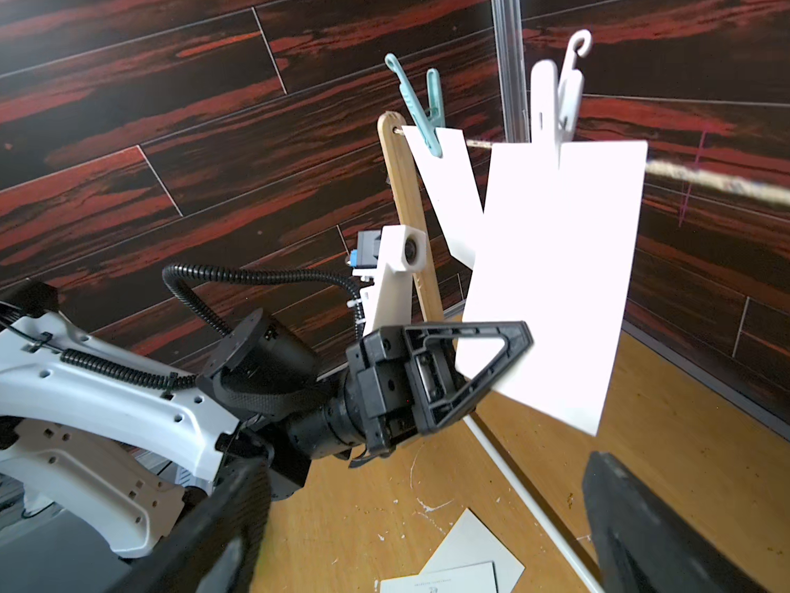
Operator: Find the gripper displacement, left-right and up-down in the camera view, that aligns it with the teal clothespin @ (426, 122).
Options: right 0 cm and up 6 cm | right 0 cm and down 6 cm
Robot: right 0 cm and up 6 cm
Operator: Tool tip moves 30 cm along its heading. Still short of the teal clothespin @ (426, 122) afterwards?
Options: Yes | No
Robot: No
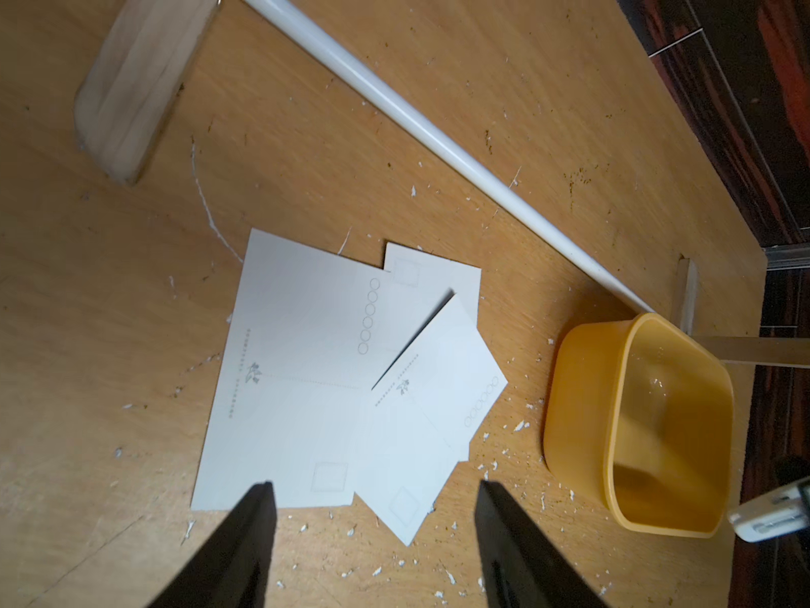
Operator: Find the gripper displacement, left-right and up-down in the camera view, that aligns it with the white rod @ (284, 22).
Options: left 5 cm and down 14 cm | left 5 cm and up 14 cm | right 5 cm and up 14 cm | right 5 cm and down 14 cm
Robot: left 5 cm and up 14 cm
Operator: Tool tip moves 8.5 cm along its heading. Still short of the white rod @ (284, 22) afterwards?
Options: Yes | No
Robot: Yes
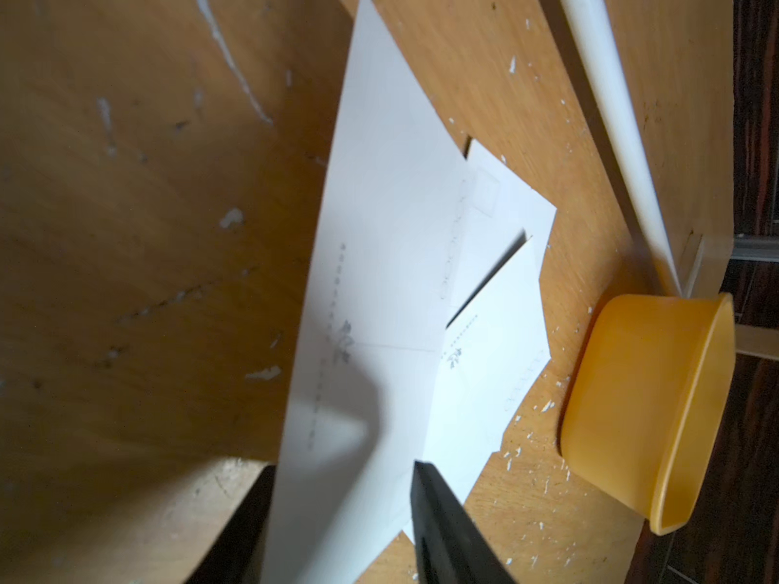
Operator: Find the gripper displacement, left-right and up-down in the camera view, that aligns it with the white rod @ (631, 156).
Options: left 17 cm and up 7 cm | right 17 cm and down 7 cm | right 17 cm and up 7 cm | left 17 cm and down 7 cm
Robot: right 17 cm and up 7 cm
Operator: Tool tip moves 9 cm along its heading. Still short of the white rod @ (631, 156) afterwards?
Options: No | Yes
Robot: Yes
